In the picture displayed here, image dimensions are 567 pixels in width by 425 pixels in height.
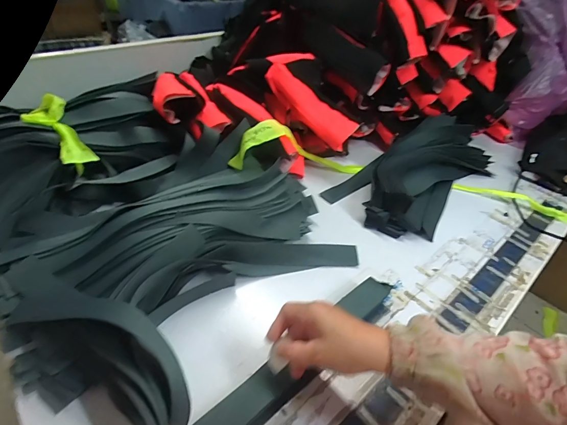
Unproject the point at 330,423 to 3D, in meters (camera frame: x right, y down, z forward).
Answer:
(0.056, 0.250, 0.389)

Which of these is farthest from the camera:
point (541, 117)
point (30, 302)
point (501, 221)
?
point (541, 117)

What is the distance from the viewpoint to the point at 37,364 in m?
0.382

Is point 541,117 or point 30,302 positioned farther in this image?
point 541,117

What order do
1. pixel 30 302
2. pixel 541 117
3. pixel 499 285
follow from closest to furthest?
pixel 30 302
pixel 499 285
pixel 541 117

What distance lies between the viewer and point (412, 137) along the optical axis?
798 millimetres

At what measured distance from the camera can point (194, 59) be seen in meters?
0.827

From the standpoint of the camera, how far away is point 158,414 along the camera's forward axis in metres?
0.319

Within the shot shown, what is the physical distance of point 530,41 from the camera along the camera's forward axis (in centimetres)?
88.1

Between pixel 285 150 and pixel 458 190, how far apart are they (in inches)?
16.35

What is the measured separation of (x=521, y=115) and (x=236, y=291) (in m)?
0.894

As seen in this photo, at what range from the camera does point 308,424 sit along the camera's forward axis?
15.28 inches

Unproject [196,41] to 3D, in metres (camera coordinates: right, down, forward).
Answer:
(-0.216, -0.427, 0.819)

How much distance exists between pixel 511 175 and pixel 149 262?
0.863m

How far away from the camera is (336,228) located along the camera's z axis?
0.636m

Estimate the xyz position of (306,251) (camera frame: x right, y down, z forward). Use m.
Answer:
(0.040, 0.067, 0.561)

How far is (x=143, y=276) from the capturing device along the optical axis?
444mm

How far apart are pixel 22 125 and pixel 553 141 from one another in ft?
4.212

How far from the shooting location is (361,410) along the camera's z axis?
15.81 inches

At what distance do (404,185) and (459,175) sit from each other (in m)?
0.222

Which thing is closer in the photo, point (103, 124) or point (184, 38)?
point (103, 124)

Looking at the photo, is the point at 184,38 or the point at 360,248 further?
the point at 184,38

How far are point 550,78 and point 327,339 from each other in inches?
37.24
